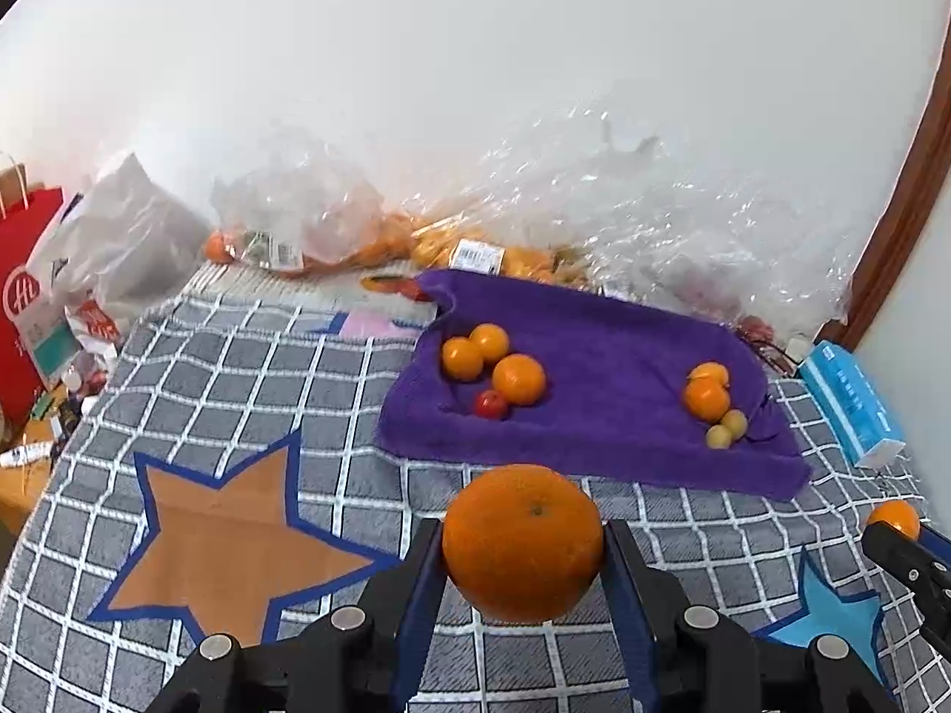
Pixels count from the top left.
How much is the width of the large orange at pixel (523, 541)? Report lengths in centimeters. About 4.0 centimeters.
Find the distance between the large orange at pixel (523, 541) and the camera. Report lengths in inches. About 4.0 inches.
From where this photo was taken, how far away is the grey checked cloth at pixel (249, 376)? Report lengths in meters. About 0.316 meters.
